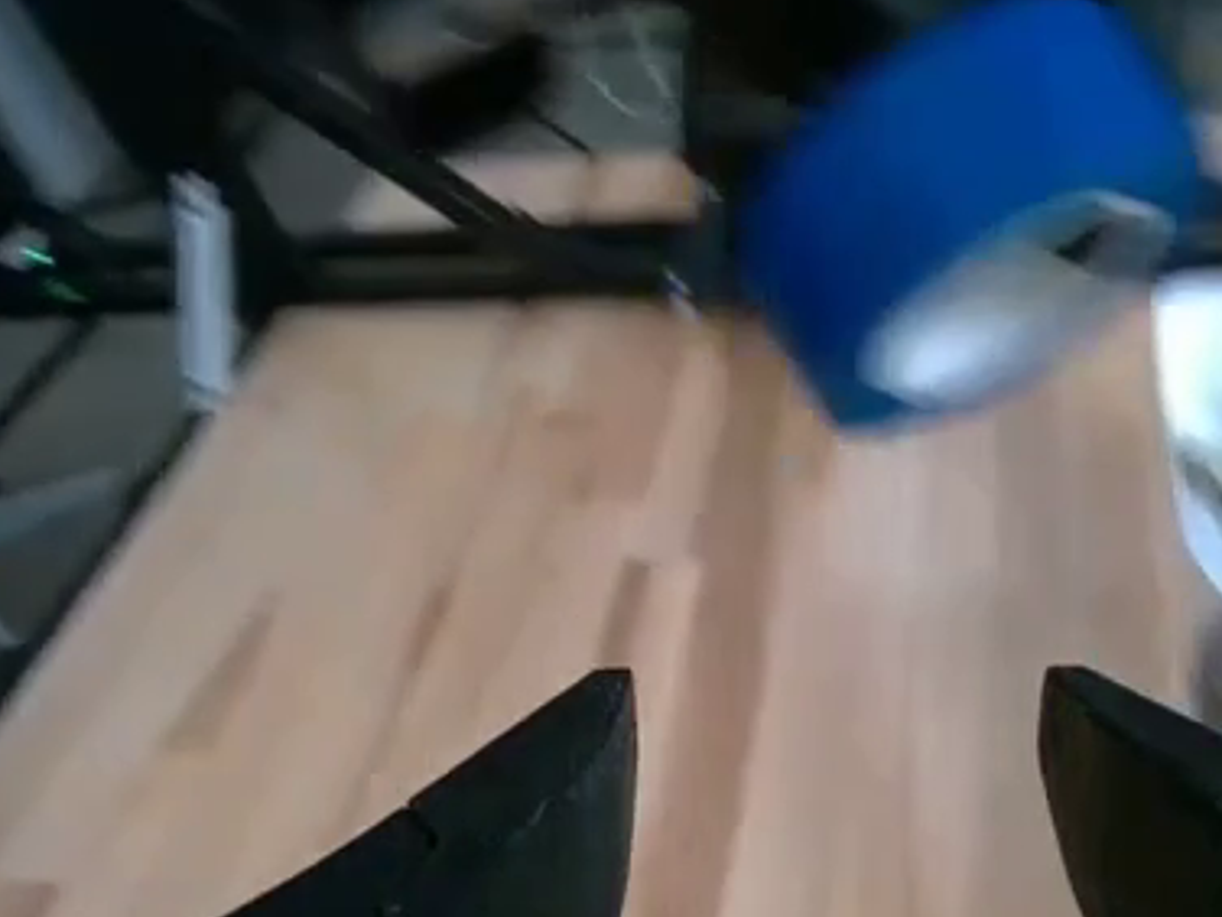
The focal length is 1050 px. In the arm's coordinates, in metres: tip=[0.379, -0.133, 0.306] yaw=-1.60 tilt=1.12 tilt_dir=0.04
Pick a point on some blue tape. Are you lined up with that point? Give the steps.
Blue tape: at (970, 203)
Where the gripper would land if lowered straight down: below the picture
Error right in the picture ≈ 0.018 m
Error up in the picture ≈ 0.044 m
Picture right, in the arm's axes = (cos(yaw), sin(yaw)) = (cos(-1.60), sin(-1.60)) = (-0.029, -1.000)
Picture up, in the arm's axes = (-sin(yaw), cos(yaw)) = (1.000, -0.029)
Move = error right · picture right + error up · picture up = 0.018 · (-0.029, -1.000) + 0.044 · (1.000, -0.029) = (0.043, -0.019) m
Goal = tip + move = (0.379, -0.133) + (0.043, -0.019) = (0.422, -0.152) m
Distance to move = √(0.043² + (-0.019)²) = 0.047 m
Lined up (within 0.02 m)? 0.047 ≥ 0.02, so no
